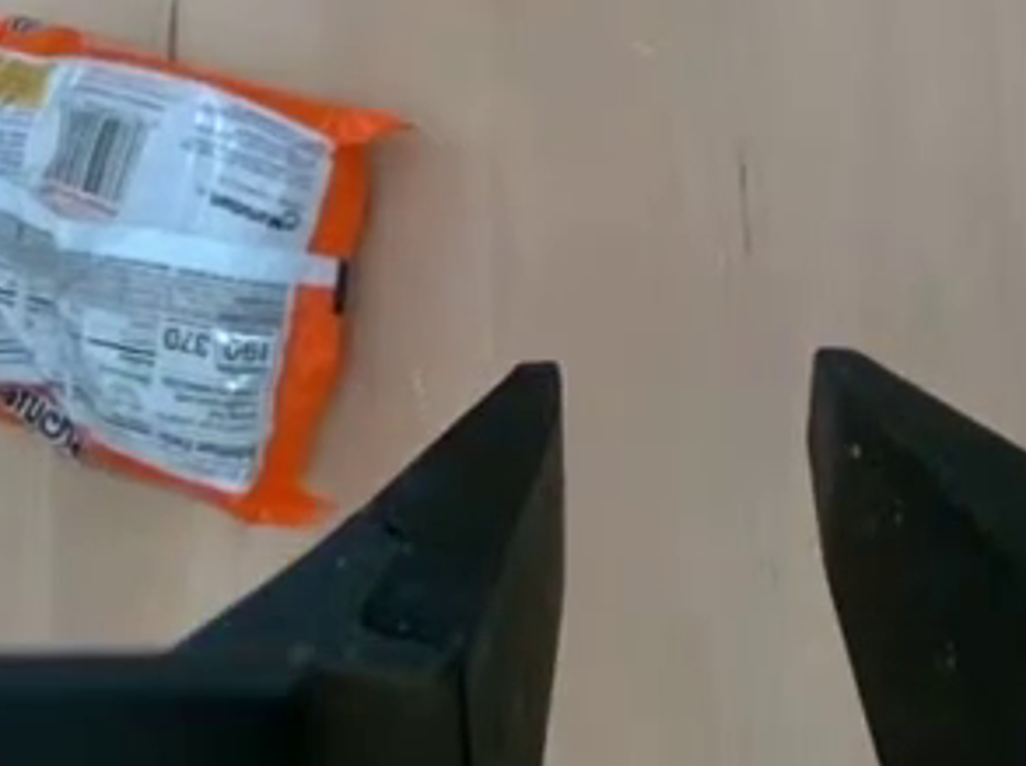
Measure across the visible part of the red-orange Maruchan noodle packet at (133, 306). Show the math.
Actual span ≈ 10.5 cm
Endpoints: (101, 468), (183, 63)
Span in pixels = √((183 - 101)² + (468 - 63)²) = 413 px
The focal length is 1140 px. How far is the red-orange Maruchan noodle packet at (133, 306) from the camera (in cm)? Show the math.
Distance = focal length · actual span / span in pixels = 1140 · 10.5 / 413 = 29.0 cm
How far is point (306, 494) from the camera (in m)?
0.301
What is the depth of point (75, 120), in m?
0.288
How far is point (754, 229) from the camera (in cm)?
26.9
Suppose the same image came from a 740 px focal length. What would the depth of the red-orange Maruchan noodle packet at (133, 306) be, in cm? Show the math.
Distance = focal length · actual span / span in pixels = 740 · 10.5 / 413 = 18.8 cm
